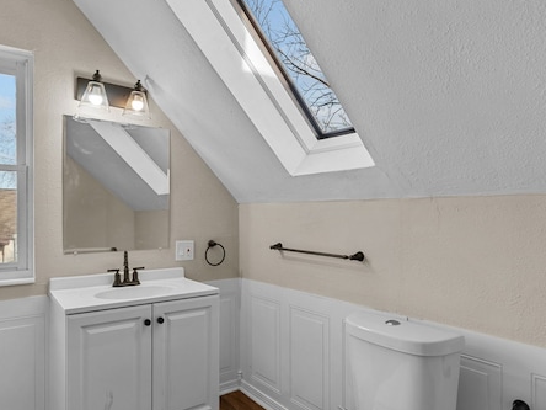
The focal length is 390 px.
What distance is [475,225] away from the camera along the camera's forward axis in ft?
4.87

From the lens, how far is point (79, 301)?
173 cm

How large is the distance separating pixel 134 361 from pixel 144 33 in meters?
1.60

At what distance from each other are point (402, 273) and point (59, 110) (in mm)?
1884

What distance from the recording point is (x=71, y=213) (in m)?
2.04

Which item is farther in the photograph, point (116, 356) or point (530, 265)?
point (116, 356)

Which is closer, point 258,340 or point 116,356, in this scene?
point 116,356

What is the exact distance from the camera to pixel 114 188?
2204mm

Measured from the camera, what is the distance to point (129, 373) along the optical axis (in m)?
1.72

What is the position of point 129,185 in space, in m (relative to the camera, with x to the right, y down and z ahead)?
(-0.85, -0.11, 2.26)

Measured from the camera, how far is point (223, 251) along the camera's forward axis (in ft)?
8.52

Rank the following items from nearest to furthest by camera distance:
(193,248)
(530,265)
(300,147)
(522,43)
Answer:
(522,43), (530,265), (300,147), (193,248)

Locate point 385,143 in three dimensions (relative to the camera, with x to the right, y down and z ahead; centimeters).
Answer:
(43, -23, 155)

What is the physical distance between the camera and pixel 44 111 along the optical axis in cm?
197

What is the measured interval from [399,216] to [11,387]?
203 cm

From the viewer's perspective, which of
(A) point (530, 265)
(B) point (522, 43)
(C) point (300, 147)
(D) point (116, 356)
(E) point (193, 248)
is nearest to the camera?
(B) point (522, 43)

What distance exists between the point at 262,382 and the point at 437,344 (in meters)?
1.43

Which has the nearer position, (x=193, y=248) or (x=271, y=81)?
(x=271, y=81)

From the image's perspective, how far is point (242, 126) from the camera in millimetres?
2037

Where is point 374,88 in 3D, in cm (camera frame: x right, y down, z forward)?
(35, -40, 140)

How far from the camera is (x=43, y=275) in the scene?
1.93m

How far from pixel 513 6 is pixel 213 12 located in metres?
1.21

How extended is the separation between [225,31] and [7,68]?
1138 mm
